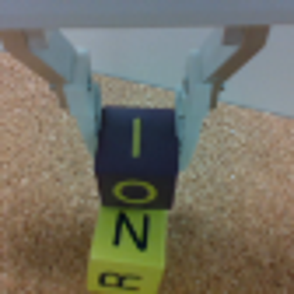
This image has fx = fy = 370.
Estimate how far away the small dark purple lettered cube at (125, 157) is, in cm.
17.1
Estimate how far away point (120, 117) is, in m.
0.178
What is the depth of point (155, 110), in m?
0.181
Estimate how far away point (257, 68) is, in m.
0.309
